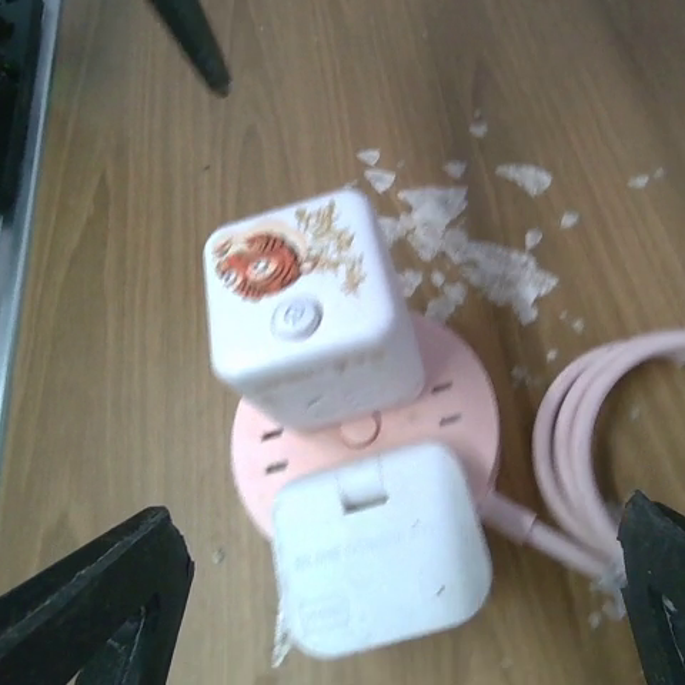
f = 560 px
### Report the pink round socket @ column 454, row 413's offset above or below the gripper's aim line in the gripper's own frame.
The TCP, moving up or down in the tool frame to center on the pink round socket @ column 454, row 413, needs to go 3.9 cm down.

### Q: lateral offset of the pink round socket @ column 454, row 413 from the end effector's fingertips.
1.8 cm to the right to line up with the pink round socket @ column 454, row 413.

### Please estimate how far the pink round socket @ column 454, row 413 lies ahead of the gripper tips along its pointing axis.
9.8 cm or so.

